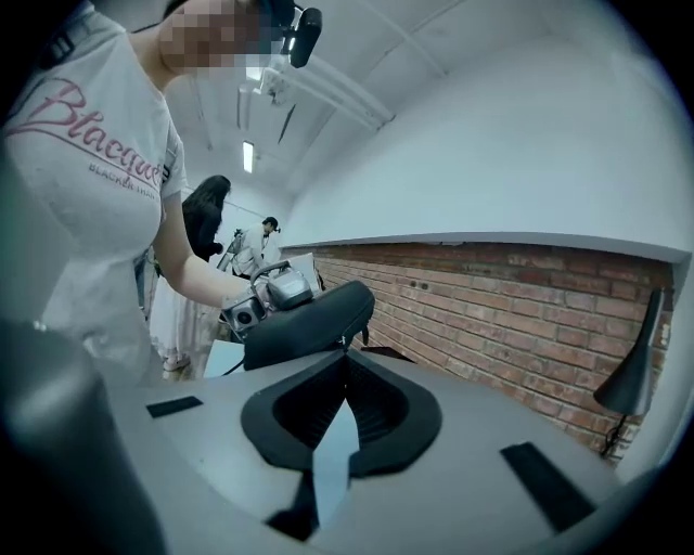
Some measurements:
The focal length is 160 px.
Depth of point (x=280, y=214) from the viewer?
~389.3 centimetres.
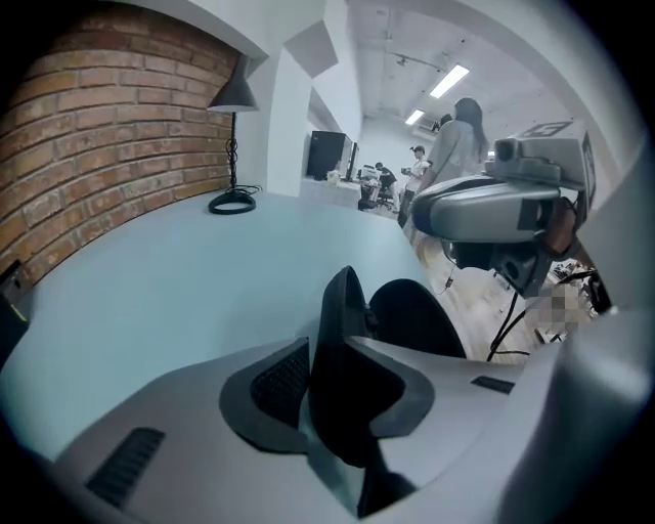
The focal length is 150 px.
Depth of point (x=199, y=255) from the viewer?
~21.5 centimetres.
